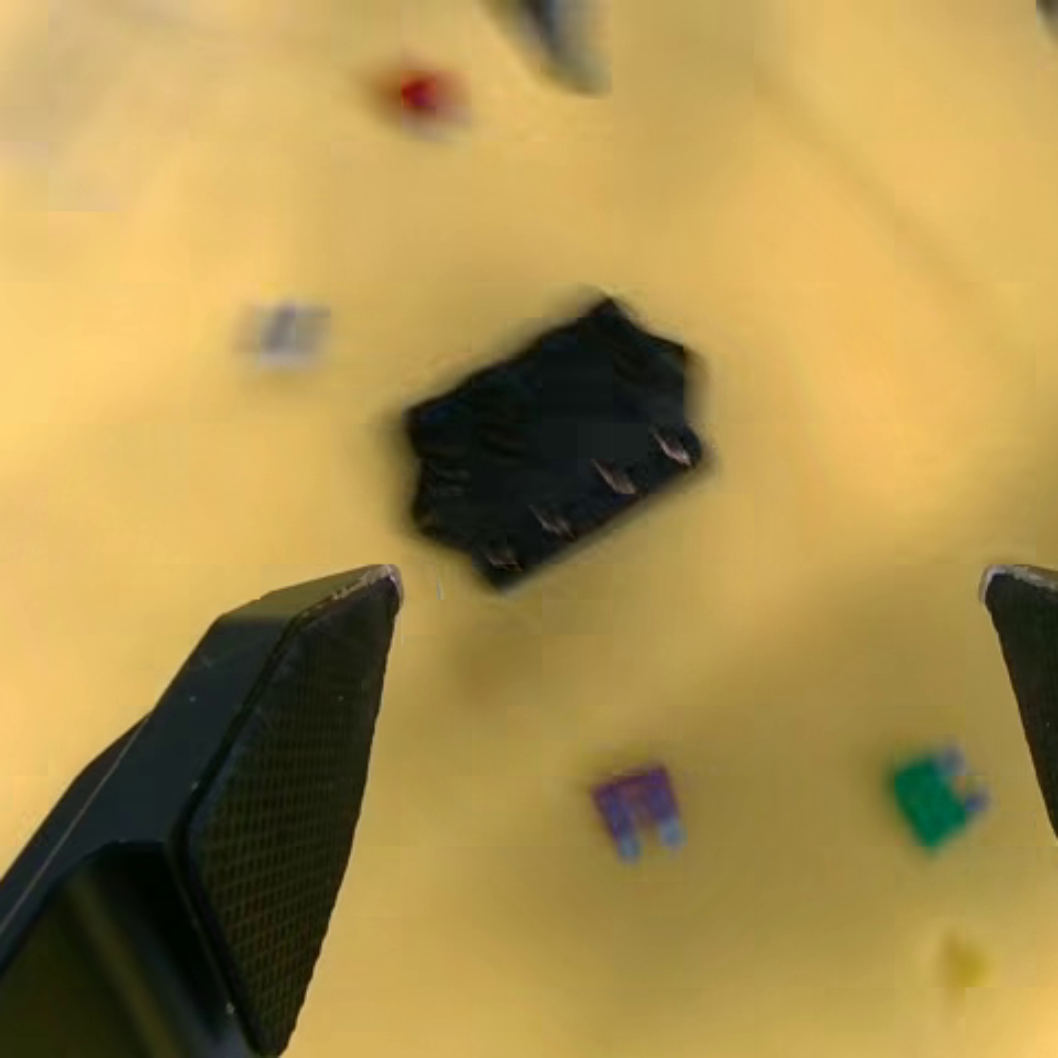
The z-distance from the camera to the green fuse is 182 mm.
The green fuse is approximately 15 mm in width.
